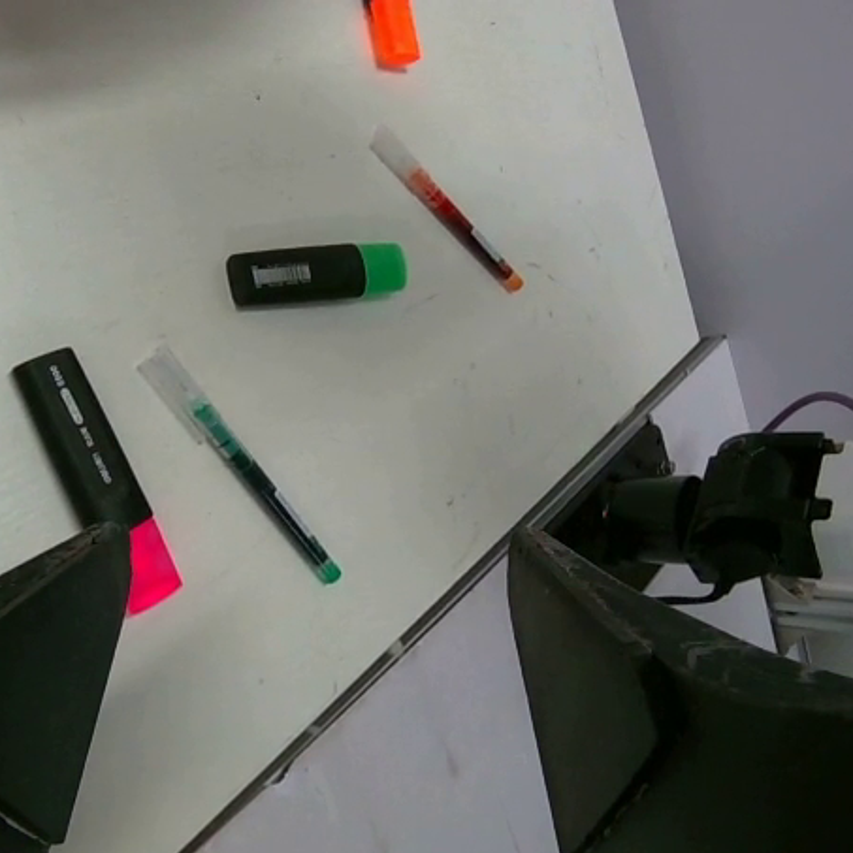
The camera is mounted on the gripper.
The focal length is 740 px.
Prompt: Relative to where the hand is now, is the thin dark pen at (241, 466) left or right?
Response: Left

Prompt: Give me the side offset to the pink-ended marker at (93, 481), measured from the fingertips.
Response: 8.9cm to the left

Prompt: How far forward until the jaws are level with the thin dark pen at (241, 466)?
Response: Roughly 12.5cm

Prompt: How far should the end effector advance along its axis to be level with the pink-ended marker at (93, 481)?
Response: Roughly 8.7cm

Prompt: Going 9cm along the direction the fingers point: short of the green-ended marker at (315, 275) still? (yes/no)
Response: Yes

